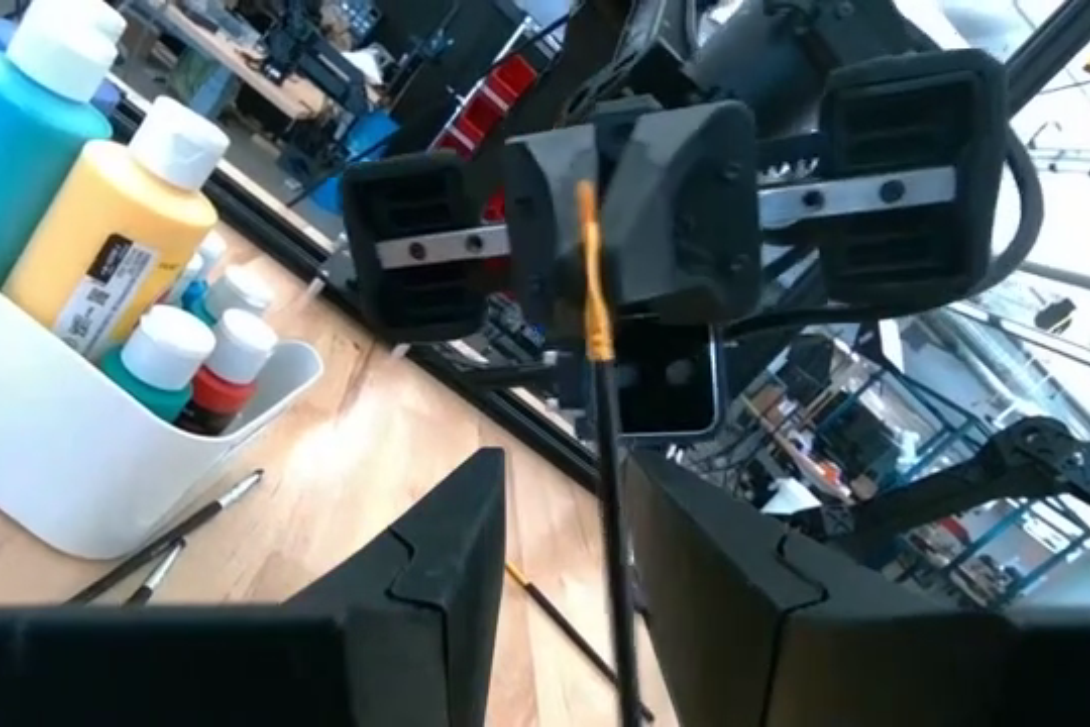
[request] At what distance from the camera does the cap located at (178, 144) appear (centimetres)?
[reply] 22.9 cm
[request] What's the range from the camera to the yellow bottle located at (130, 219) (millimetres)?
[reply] 227 mm
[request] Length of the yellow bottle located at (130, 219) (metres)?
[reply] 0.094 m
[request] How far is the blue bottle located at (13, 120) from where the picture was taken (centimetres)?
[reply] 22.0 cm
